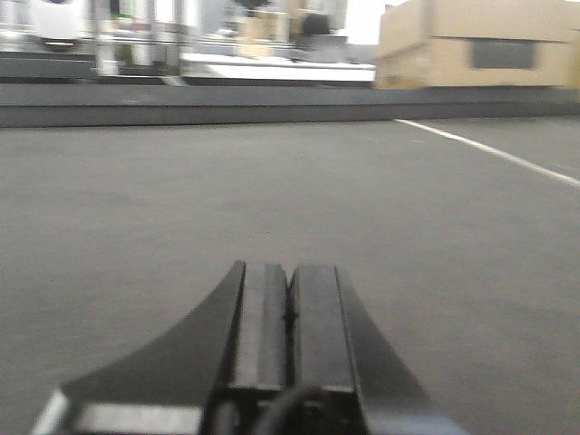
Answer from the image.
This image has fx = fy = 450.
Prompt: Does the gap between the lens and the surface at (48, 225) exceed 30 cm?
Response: yep

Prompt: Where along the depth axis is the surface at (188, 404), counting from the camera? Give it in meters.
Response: Approximately 0.064 m.

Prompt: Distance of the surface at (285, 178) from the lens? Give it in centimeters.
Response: 65.0 cm, roughly.

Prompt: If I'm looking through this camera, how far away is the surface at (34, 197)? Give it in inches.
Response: Close to 22.3 in.

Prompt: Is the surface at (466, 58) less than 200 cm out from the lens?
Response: yep

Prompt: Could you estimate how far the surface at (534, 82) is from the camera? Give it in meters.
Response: 1.270 m from the camera.

